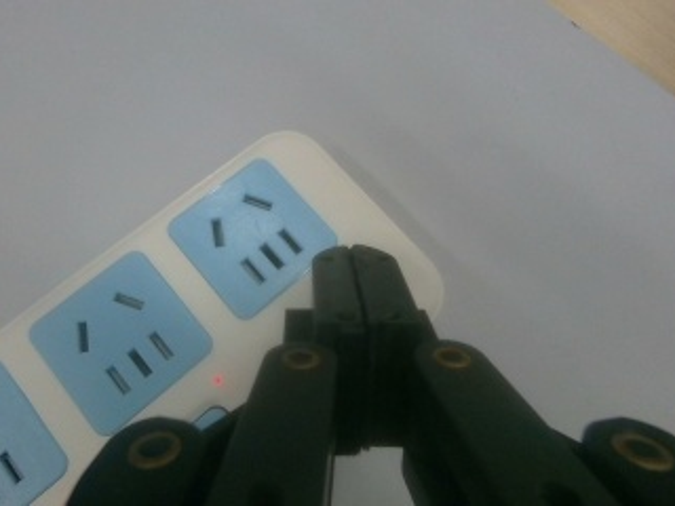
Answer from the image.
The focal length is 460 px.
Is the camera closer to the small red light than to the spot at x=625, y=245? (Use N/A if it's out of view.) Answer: Yes.
